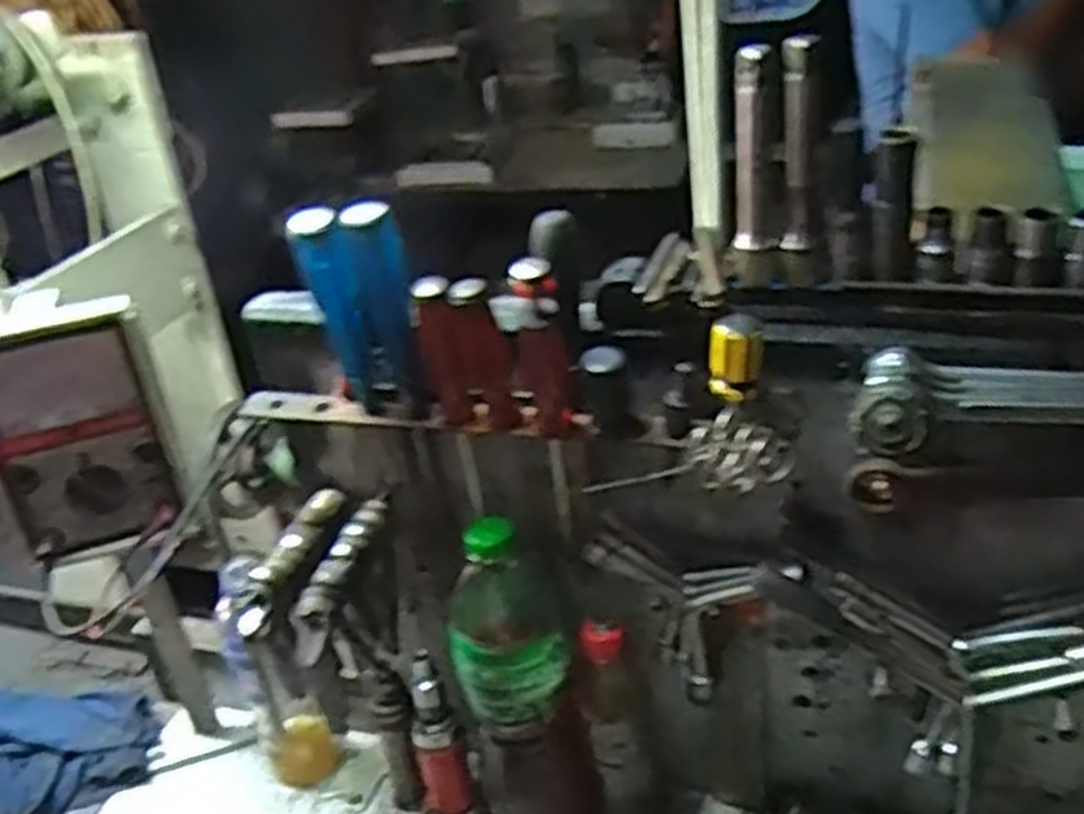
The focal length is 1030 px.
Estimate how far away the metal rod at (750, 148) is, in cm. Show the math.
Edges: (753, 44), (749, 250)
Actual span ≈ 10.4 cm
Span in pixels = sqrt((753 - 749)^2 + (250 - 44)^2) = 206 px
Distance = focal length * actual span / span in pixels = 1030 * 10.4 / 206 = 52.0 cm
